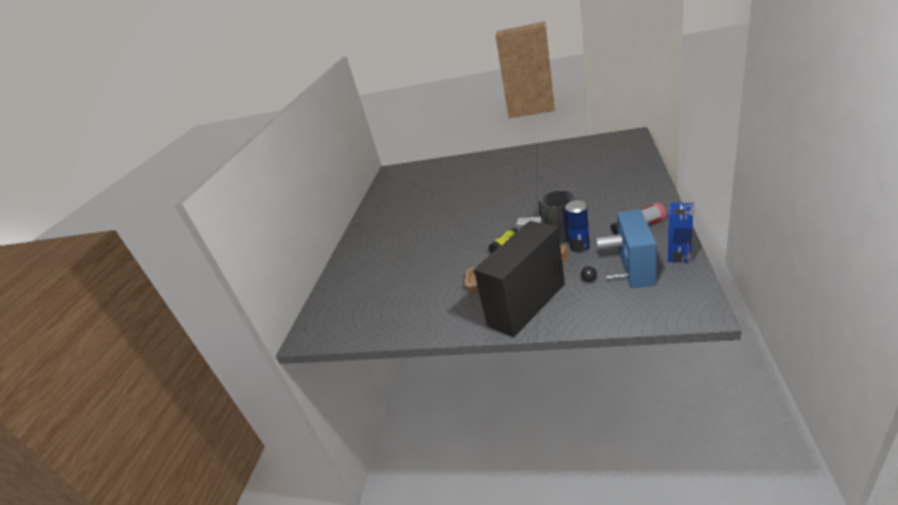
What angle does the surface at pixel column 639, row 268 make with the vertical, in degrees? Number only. 0
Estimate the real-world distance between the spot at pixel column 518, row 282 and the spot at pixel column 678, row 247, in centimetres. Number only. 41.4
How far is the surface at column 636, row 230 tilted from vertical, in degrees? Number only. 90
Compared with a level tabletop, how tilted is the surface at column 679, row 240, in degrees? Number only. 90
